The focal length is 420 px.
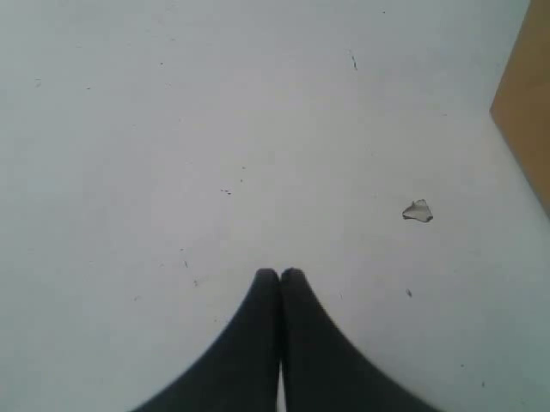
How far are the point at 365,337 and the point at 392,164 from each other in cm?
15.5

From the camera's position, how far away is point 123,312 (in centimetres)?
25.4

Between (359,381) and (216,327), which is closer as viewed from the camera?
(359,381)

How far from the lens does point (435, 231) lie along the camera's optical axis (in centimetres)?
29.5

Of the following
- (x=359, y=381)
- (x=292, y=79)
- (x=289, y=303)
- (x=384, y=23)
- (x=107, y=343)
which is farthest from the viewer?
(x=384, y=23)

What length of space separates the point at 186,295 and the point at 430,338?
0.144 metres

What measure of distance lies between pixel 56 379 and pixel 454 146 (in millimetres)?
330

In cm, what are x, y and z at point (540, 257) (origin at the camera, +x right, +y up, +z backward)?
(17.4, -4.6, -27.8)

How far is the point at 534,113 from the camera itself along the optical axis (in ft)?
1.008

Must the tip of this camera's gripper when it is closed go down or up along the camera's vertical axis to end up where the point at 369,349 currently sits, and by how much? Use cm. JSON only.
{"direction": "down", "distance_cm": 5.8}

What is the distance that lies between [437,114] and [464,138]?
3.8 centimetres

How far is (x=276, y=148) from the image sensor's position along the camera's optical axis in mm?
365

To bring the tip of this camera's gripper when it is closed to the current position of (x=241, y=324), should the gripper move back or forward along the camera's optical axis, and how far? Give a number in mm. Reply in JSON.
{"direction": "back", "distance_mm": 34}

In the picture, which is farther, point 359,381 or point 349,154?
point 349,154

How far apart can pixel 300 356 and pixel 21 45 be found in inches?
22.36

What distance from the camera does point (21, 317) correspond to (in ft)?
0.831

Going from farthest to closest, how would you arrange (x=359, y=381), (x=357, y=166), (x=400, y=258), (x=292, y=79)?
(x=292, y=79)
(x=357, y=166)
(x=400, y=258)
(x=359, y=381)

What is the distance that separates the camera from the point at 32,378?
0.227 metres

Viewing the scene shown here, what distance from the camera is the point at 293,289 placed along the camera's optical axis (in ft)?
0.331

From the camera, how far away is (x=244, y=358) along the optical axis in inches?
2.91

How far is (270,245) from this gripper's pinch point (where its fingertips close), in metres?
0.169

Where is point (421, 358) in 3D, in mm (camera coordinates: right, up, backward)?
(80, -93, -232)

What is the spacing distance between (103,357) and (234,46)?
37.5 cm

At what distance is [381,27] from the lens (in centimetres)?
53.1

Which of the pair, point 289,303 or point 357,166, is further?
point 357,166

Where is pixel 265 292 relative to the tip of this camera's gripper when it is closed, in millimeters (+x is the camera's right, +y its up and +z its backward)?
(-4, 7, 20)

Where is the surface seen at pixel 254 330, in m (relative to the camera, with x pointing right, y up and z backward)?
(-0.004, -0.028, -0.084)
